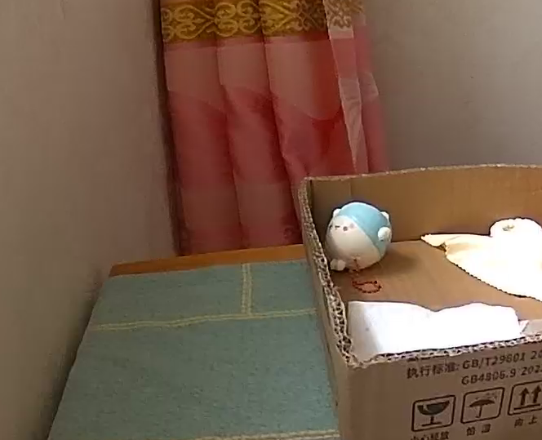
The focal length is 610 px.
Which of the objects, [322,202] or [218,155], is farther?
[218,155]

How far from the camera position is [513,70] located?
1259 millimetres

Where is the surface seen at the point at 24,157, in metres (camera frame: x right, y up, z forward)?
(-0.161, 0.046, 0.379)

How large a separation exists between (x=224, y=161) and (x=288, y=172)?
94mm

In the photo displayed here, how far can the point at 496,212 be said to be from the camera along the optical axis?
0.492m

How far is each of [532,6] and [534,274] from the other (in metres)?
1.032

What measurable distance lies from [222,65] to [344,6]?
207 mm

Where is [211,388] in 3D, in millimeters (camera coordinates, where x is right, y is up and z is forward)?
(-37, -102, 359)

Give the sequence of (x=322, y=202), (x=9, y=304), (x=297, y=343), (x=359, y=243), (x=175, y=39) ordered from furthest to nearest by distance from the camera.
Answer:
(x=175, y=39)
(x=322, y=202)
(x=359, y=243)
(x=297, y=343)
(x=9, y=304)

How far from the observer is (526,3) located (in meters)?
1.205

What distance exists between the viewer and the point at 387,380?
249 mm

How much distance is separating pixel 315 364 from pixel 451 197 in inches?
7.86

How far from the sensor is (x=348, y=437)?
10.43 inches

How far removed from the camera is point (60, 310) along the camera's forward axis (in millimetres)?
412

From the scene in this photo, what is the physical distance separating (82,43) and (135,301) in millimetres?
239

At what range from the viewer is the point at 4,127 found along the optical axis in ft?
1.139

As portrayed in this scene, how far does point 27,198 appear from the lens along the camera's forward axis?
378mm

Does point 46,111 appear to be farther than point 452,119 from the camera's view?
No

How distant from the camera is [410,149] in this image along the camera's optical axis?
1.316 metres

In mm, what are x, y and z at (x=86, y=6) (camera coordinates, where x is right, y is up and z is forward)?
(-171, 204, 527)

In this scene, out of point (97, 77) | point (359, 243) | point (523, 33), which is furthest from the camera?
point (523, 33)

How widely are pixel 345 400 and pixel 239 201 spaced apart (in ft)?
2.138

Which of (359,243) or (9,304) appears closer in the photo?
(9,304)
